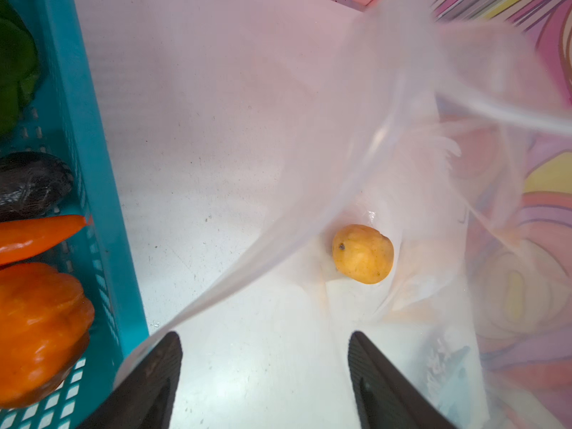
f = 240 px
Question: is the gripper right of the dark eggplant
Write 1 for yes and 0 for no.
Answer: 1

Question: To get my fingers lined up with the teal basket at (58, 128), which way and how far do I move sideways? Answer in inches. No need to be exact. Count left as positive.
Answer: +7

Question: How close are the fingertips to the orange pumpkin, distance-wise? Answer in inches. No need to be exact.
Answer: 6

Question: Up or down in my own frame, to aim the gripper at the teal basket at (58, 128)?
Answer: up

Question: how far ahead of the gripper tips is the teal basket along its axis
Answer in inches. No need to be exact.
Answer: 6

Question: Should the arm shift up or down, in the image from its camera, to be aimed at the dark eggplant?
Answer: up

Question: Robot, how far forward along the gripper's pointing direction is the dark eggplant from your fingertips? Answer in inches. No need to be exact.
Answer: 3

